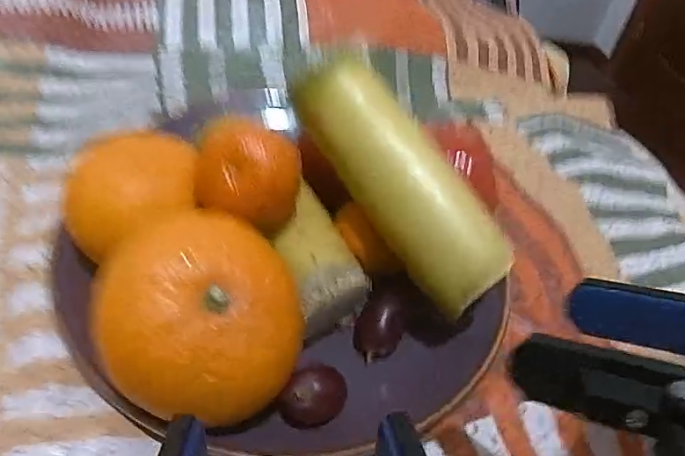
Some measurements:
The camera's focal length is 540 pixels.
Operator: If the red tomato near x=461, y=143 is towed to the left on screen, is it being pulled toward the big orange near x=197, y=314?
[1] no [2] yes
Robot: [2]
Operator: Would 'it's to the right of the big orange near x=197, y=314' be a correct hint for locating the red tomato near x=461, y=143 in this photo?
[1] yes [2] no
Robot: [1]
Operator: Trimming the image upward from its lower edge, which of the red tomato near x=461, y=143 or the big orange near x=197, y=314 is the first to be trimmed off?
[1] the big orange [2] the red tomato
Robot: [1]
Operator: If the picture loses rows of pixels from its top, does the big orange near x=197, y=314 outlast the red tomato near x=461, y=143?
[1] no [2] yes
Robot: [2]
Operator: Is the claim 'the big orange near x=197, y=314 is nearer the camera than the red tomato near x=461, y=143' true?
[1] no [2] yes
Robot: [2]
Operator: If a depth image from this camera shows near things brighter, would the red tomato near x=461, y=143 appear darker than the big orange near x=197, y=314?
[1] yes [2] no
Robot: [1]
